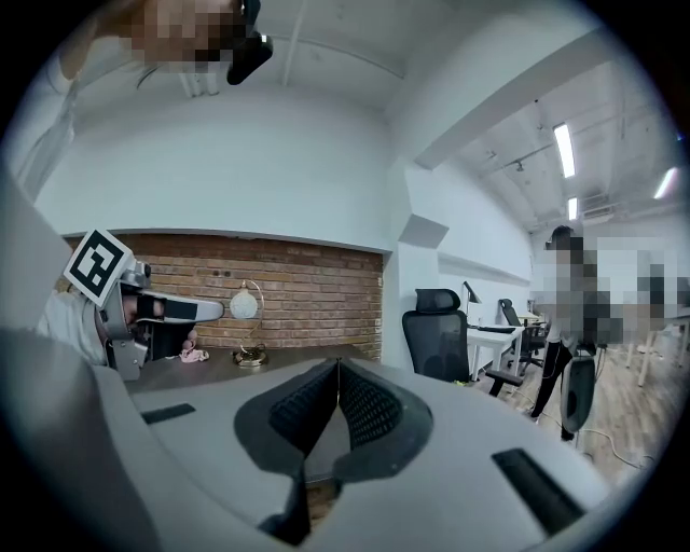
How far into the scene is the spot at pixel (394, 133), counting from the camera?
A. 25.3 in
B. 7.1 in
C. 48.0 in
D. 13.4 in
C. 48.0 in
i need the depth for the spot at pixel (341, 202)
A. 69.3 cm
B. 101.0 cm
B. 101.0 cm
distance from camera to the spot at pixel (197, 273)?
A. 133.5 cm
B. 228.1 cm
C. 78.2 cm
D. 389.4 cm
C. 78.2 cm
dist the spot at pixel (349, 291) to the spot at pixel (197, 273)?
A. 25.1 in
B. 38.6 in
B. 38.6 in
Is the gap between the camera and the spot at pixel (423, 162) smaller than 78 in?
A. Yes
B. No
A. Yes
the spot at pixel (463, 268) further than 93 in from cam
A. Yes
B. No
B. No
